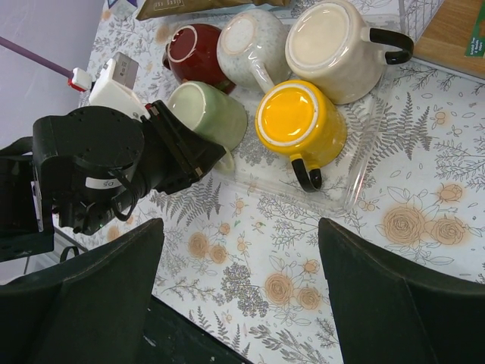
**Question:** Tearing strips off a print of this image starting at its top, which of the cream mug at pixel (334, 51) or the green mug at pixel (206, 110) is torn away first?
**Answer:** the cream mug

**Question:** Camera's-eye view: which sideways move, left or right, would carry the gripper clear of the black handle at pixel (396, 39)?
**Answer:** left

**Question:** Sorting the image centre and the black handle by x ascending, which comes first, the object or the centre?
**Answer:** the centre

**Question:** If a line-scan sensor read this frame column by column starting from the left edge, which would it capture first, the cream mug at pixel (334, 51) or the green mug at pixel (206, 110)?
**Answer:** the green mug

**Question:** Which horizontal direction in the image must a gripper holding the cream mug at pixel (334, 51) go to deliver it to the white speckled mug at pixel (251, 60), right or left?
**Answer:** left

